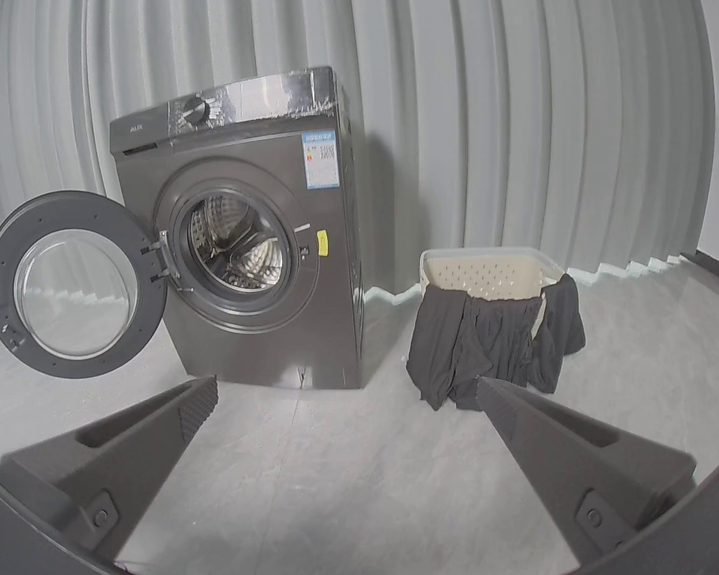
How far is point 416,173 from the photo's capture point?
1.081 m

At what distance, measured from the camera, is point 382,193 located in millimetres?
1084

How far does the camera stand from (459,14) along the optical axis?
0.723m

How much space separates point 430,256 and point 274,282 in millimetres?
477

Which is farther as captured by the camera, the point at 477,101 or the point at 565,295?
the point at 477,101

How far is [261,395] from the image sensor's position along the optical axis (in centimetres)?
84.1

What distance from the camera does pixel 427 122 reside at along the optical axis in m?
0.972

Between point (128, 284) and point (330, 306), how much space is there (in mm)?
513

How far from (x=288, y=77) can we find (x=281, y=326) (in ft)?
1.932

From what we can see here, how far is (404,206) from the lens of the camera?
1.096m

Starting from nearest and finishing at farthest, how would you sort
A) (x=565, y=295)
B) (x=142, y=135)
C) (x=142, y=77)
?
1. (x=142, y=135)
2. (x=565, y=295)
3. (x=142, y=77)

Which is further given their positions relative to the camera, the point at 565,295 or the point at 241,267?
the point at 241,267

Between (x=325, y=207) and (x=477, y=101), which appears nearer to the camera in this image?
(x=325, y=207)

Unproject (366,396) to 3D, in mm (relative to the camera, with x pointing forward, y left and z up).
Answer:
(832, -24, -329)

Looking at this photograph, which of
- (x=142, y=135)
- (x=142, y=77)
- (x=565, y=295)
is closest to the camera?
(x=142, y=135)

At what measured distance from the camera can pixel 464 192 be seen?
3.558 feet

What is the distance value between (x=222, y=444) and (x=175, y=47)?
4.834 feet

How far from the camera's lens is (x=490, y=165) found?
1004 millimetres

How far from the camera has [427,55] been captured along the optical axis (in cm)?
83.0

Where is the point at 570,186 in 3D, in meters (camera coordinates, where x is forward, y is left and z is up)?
(1.029, -0.950, 0.410)

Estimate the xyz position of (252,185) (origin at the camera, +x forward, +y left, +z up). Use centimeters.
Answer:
(55.3, 23.2, 21.6)

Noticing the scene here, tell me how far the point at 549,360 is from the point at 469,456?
1.017 feet

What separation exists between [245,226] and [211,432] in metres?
0.664
